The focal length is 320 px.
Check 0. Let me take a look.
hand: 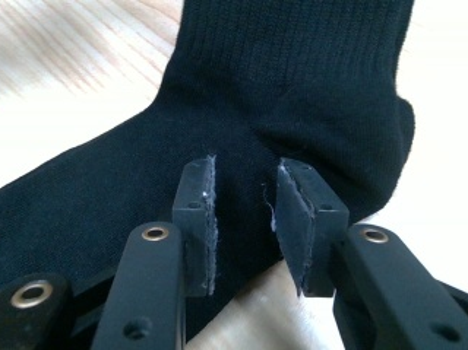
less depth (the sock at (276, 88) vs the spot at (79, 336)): the spot at (79, 336)
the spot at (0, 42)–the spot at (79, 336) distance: 0.177 m
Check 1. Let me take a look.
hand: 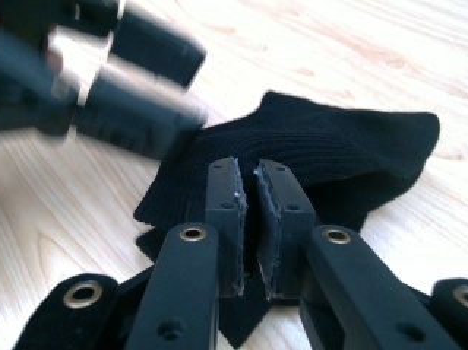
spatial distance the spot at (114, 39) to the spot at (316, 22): 0.220 m
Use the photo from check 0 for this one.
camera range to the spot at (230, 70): 0.130 m
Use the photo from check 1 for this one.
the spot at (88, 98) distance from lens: 0.096 m
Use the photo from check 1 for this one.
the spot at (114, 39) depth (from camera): 0.141 m
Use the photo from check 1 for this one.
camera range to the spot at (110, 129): 0.105 m
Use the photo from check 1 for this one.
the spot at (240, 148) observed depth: 0.116 m
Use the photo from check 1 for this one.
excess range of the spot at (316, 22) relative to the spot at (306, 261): 0.224 m
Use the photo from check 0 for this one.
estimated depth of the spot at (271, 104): 0.127 m
